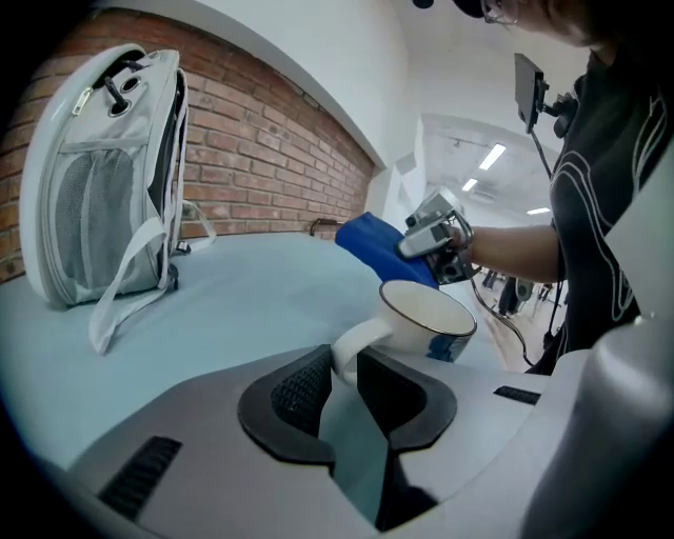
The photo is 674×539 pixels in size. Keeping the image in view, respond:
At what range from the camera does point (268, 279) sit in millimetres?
288

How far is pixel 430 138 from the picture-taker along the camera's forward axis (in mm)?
2579

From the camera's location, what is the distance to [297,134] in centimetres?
60.1

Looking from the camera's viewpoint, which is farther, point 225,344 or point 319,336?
point 319,336

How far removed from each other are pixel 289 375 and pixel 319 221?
0.950 m

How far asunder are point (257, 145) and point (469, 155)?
4474 millimetres

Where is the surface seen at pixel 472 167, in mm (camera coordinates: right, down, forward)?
(3502, -2673, 3092)

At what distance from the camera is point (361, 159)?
115.2 centimetres

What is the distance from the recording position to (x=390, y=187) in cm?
140.8

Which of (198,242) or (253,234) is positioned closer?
(198,242)

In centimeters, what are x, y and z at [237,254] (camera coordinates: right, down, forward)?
(-26.5, -3.6, 36.7)

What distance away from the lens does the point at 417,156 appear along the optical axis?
1.361 metres

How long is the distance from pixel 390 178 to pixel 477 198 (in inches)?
230.01

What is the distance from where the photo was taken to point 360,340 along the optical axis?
0.327ft

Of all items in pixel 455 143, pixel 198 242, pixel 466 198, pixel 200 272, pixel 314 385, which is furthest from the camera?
pixel 466 198

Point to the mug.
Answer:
(427,318)

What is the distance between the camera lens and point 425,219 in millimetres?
237

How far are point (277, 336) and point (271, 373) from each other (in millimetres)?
111
